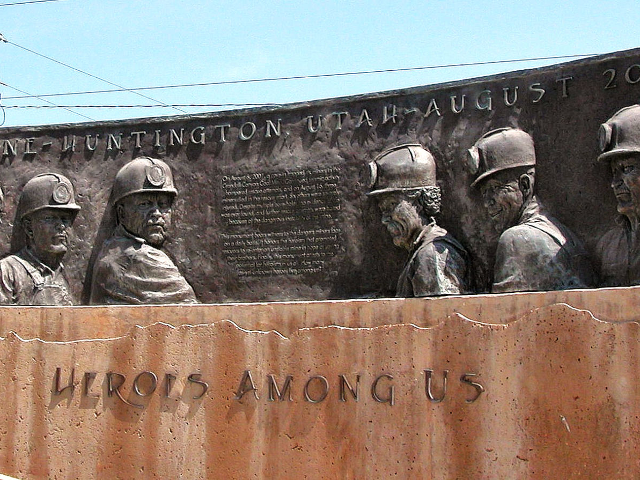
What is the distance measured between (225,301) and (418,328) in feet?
8.08

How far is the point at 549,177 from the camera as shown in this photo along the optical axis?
9.09m

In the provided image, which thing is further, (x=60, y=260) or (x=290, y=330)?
(x=60, y=260)

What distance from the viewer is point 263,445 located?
8.46 meters

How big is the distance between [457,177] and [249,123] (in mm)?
1850

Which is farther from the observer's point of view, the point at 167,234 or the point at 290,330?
the point at 167,234

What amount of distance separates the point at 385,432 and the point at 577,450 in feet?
3.94

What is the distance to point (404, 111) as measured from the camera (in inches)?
383

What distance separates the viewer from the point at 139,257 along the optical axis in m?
10.4

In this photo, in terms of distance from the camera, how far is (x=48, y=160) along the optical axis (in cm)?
1100

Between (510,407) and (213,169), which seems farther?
(213,169)

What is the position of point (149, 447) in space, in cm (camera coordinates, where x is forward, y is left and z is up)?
(874, 116, -142)

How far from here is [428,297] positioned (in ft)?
28.3

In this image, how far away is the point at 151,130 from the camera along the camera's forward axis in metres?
10.7

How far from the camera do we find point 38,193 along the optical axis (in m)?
10.8

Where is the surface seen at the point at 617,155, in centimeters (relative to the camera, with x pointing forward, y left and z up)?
(854, -192, 55)

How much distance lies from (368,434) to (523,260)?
1639 millimetres

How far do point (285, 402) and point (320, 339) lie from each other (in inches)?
18.7

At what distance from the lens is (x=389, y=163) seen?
31.5 feet

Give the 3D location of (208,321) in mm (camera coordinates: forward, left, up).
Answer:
(8803, 762, -561)

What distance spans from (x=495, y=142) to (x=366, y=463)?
2.53 m
